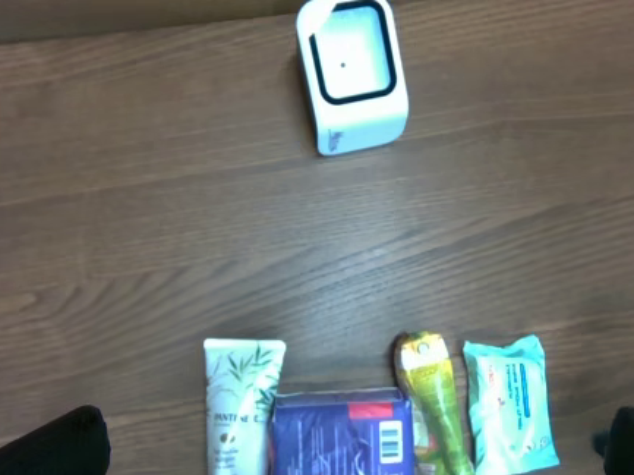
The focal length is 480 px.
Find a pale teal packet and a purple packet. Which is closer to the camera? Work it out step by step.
Pale teal packet: pixel (508, 395), depth ≈ 43.5 cm
Purple packet: pixel (341, 431), depth ≈ 39.2 cm
Compare the depths: 39.2 < 43.5
Closer to the camera: purple packet
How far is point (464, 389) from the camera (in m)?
0.464
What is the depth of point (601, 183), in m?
0.517
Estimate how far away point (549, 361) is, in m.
0.478
